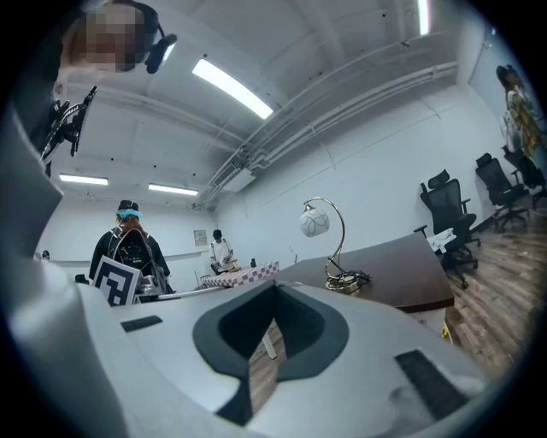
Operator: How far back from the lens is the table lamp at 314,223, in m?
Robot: 0.48 m
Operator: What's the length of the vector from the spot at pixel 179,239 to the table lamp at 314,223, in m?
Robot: 4.33 m
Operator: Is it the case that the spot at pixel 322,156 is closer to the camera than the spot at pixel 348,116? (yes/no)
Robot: no
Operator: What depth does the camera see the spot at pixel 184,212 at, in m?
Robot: 3.81 m
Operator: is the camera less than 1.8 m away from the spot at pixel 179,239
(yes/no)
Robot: no
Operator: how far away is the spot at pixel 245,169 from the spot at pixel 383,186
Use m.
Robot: 2.72 m
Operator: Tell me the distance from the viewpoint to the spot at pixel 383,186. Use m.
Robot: 1.69 m
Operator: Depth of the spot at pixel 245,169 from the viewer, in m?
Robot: 2.78 m
